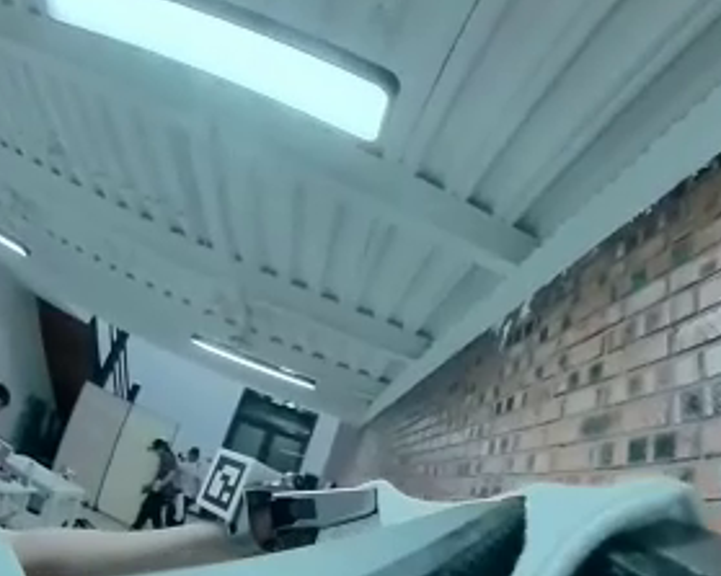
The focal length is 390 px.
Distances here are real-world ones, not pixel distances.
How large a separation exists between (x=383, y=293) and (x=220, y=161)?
121.4 centimetres

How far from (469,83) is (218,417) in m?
5.682

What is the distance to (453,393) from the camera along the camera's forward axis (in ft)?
5.262

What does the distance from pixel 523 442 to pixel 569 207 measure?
972 mm

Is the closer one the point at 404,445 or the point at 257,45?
the point at 257,45

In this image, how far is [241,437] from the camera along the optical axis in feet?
16.986

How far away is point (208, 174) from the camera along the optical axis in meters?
2.254

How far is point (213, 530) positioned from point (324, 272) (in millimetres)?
2320

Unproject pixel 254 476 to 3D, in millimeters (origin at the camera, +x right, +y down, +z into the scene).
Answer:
(-116, 185, 395)

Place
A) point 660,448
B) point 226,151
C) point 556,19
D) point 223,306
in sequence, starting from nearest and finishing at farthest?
point 660,448 → point 556,19 → point 226,151 → point 223,306

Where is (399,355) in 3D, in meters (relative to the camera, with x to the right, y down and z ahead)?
(0.269, 0.492, 2.888)

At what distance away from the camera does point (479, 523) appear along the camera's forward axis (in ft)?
0.271

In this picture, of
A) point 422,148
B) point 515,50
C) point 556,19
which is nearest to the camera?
point 556,19

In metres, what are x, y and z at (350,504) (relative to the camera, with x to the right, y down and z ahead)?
(-0.021, 0.198, 0.347)

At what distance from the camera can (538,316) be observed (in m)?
1.070

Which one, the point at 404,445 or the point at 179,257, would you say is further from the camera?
the point at 179,257

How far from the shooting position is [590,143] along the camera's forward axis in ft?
3.619

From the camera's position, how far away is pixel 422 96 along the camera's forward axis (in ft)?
4.251

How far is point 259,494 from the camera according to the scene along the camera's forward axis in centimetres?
37.3

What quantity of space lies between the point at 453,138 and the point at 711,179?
3.199 feet

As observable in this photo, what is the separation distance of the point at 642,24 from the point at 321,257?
6.779ft

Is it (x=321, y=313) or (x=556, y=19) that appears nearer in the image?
(x=556, y=19)

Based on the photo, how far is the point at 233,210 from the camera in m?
2.456
